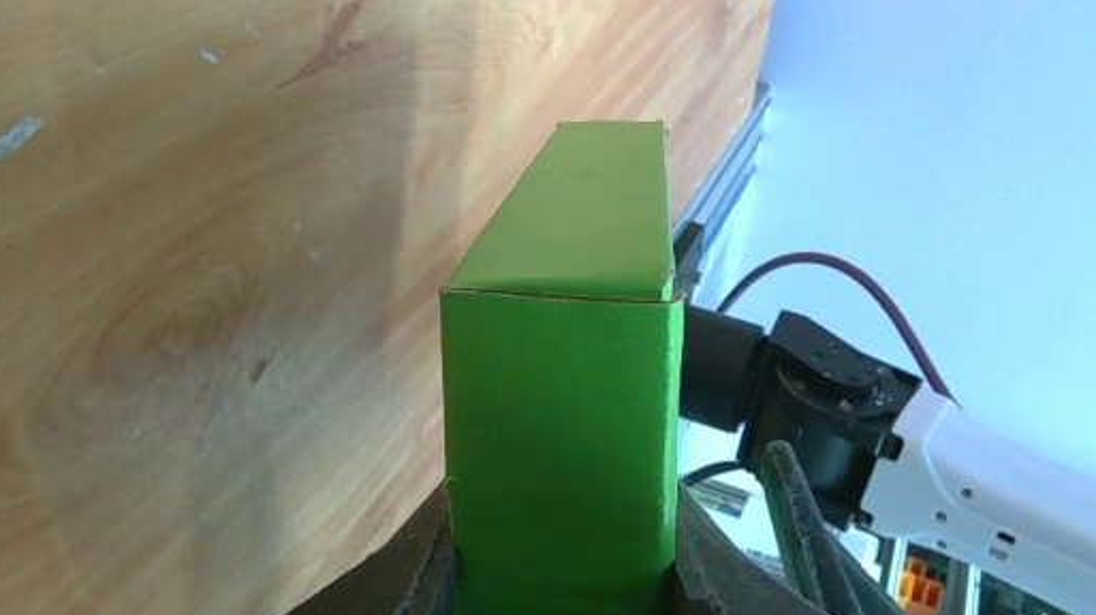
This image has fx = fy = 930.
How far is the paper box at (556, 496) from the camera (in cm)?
10.7
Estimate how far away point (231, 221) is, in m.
0.166
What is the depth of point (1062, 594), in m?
0.423
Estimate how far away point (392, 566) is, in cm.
10.0
